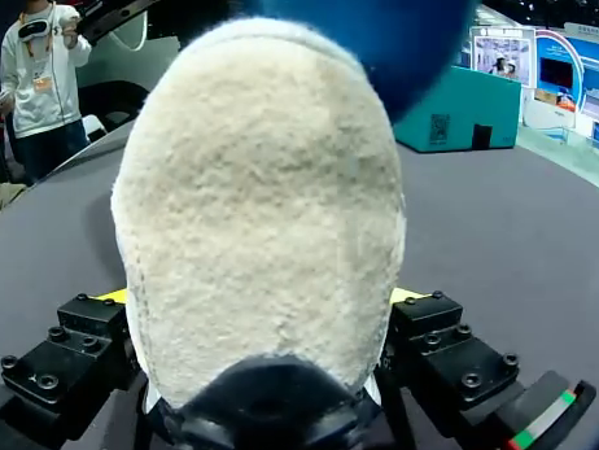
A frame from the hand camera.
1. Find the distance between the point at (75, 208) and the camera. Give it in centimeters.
23.2 cm
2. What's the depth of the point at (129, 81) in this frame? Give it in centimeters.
186.0 cm
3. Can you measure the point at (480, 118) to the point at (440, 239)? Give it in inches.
13.2 in
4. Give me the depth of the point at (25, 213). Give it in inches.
8.4 in
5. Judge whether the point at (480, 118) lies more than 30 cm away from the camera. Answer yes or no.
Yes
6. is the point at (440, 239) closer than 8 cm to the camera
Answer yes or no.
No
